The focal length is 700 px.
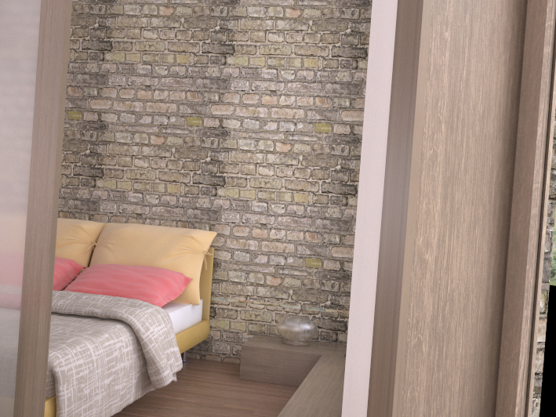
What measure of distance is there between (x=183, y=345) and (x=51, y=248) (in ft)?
7.82

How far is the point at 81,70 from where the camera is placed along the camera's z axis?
18.2 feet

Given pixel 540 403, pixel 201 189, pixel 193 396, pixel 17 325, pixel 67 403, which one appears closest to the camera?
pixel 540 403

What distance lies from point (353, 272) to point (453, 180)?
440 mm

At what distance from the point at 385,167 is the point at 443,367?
611 mm

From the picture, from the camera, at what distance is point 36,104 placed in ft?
8.11

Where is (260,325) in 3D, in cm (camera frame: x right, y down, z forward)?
(-13, 88, 522)

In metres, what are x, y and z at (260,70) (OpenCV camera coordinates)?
(-0.13, -1.03, 5.22)

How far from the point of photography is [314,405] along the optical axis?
3.49 metres

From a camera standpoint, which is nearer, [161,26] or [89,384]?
[89,384]

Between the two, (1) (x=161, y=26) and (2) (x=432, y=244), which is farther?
(1) (x=161, y=26)

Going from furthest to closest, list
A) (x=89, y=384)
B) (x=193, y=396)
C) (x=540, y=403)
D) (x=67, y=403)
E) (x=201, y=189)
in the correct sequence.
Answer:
1. (x=201, y=189)
2. (x=193, y=396)
3. (x=89, y=384)
4. (x=67, y=403)
5. (x=540, y=403)

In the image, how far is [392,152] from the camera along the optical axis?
202 cm

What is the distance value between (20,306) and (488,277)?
63.2 inches

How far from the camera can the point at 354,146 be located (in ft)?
16.6

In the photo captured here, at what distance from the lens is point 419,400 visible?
1998 mm

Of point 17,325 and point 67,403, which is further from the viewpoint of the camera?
point 67,403

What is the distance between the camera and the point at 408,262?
1.96 metres

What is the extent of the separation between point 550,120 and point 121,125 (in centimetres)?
401

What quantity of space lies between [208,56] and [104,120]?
0.98 metres

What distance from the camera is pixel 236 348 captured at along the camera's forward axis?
207 inches

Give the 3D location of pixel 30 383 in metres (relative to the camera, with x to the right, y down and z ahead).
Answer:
(-0.88, 0.62, 2.47)

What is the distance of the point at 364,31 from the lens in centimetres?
506
